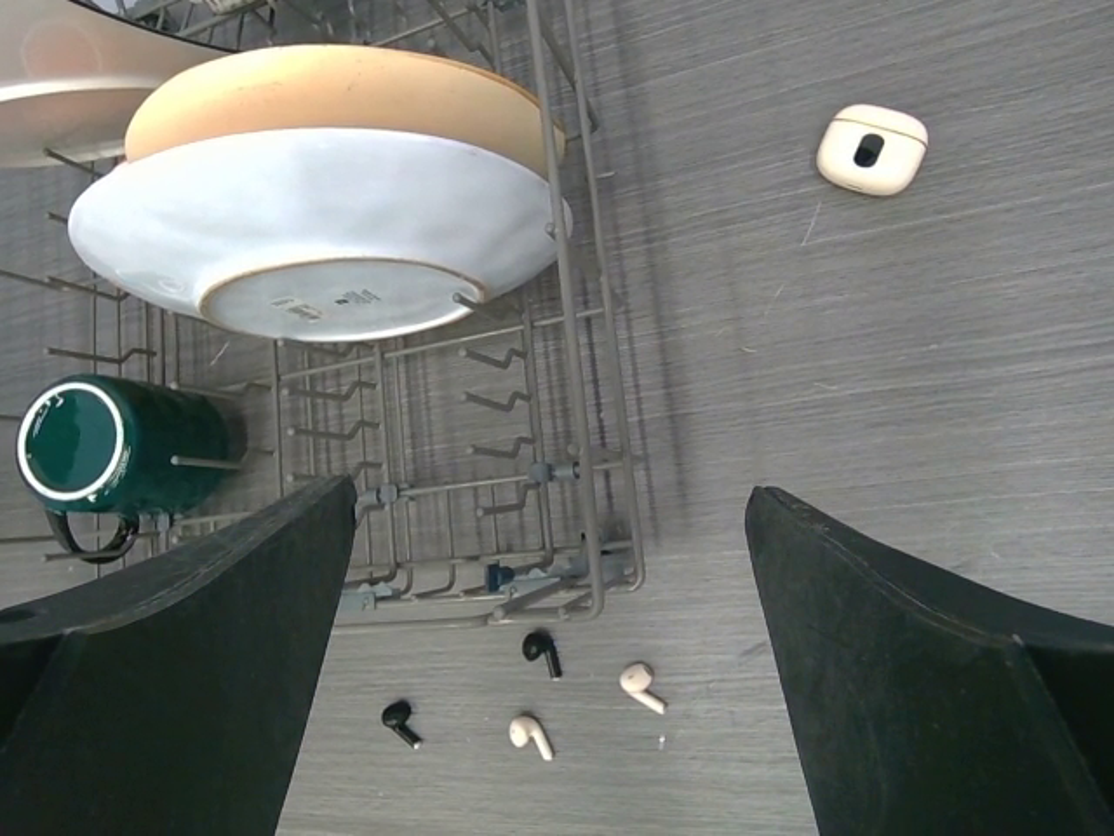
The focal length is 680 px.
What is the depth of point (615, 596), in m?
0.411
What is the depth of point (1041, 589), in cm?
34.3
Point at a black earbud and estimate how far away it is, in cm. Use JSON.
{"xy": [540, 645], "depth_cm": 41.3}
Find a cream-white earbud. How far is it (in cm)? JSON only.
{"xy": [636, 678], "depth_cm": 39.1}
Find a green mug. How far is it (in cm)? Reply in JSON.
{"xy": [110, 444], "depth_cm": 38.9}
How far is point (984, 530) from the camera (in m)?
0.354
